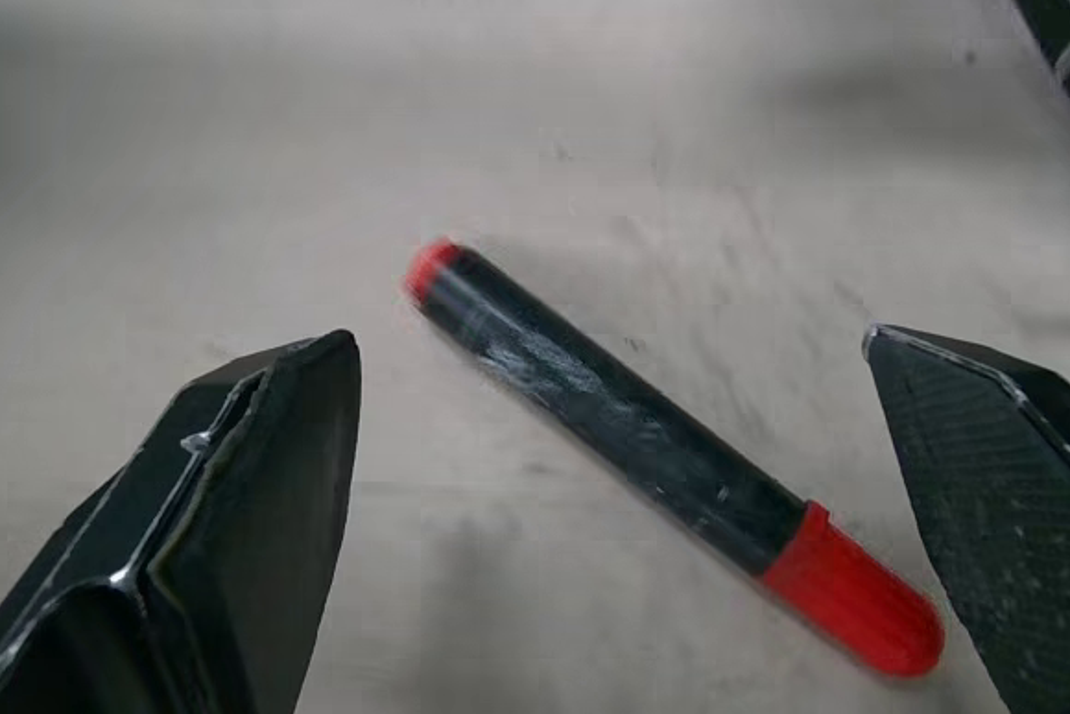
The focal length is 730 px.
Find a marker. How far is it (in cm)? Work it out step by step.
Position in the image: (668, 458)
Edges: (647, 497), (704, 425)
Size in the image = sqrt((704 - 647)**2 + (497 - 425)**2) = 92 px
True size ~ 1.7 cm
Depth = focal length * true size / size in the image = 730 * 1.7 / 92 = 13.5 cm
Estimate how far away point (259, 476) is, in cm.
6.5
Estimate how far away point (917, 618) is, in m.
0.121
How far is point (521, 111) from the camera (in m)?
0.184
